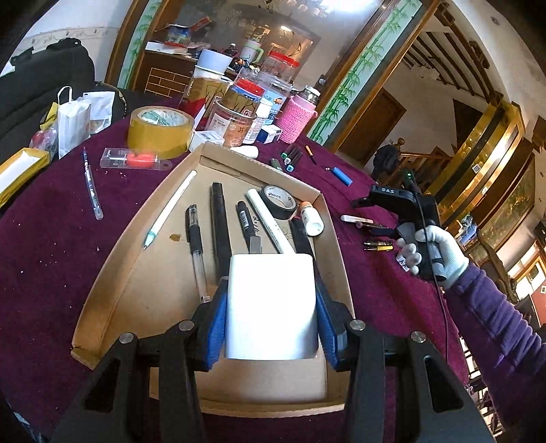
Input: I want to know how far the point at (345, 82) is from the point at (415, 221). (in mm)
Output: 1321
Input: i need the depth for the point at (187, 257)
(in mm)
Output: 185
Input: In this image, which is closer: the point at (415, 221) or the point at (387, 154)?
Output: point at (415, 221)
